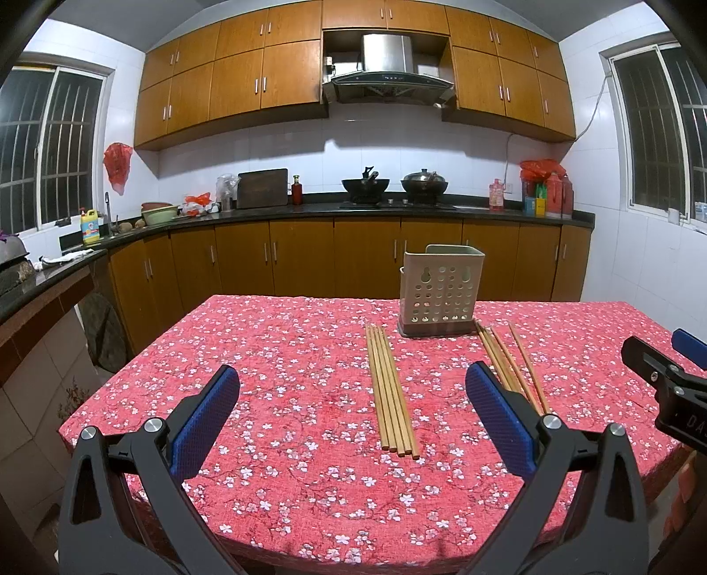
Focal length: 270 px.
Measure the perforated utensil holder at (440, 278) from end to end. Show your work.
Real size ≈ 15.9 cm
Edge pixels: (440, 336), (443, 245)
Apparent size = √((443 − 440)² + (336 − 245)²) = 91 px
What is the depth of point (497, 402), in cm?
8.3
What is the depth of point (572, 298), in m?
1.629
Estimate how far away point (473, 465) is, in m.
0.203
